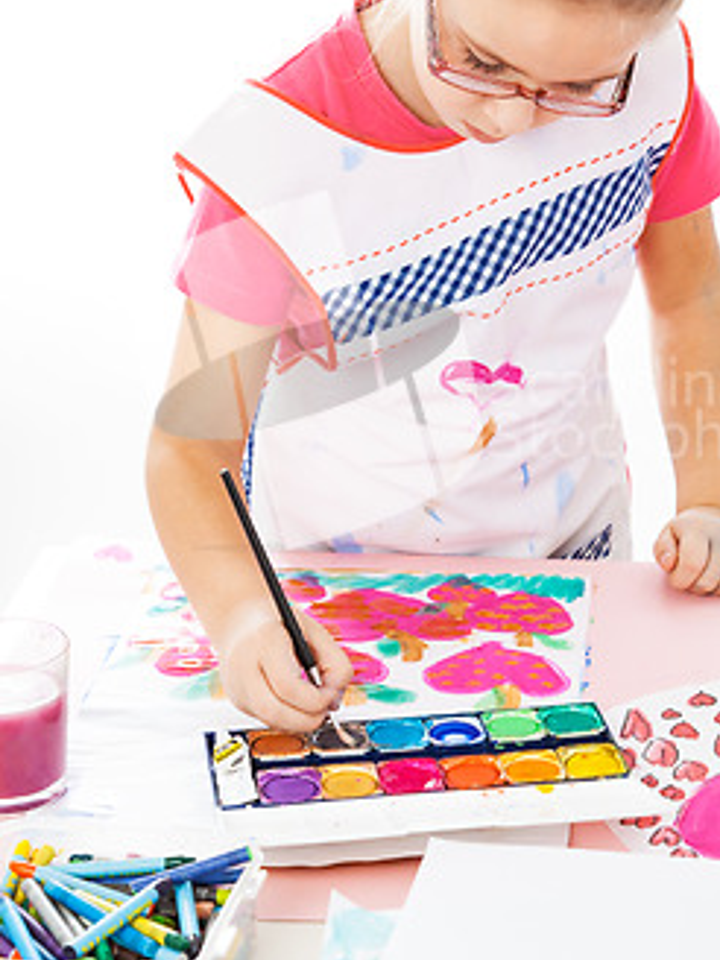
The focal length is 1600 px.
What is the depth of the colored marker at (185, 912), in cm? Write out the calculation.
Opposite edges: (183, 882), (191, 942)
Physical size across the line of sight ≈ 2.5 cm
Apparent size = √((191 - 183)² + (942 - 882)²) = 61 px
Distance = focal length × physical size / apparent size = 1600 × 2.5 / 61 = 65.6 cm
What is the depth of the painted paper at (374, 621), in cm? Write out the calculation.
Opposite edges: (108, 654), (587, 626)
Physical size across the line of sight ≈ 28.6 cm
Apparent size = √((587 - 108)² + (654 - 626)²) = 480 px
Distance = focal length × physical size / apparent size = 1600 × 28.6 / 480 = 95.3 cm
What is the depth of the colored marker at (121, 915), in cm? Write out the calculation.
Opposite edges: (61, 904), (194, 894)
Physical size across the line of sight ≈ 5.4 cm
Apparent size = √((194 - 61)² + (904 - 894)²) = 133 px
Distance = focal length × physical size / apparent size = 1600 × 5.4 / 133 = 65.0 cm
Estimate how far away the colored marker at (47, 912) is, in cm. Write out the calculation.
Opposite edges: (25, 879), (69, 945)
Physical size across the line of sight ≈ 3.3 cm
Apparent size = √((69 - 25)² + (945 - 879)²) = 79 px
Distance = focal length × physical size / apparent size = 1600 × 3.3 / 79 = 66.8 cm
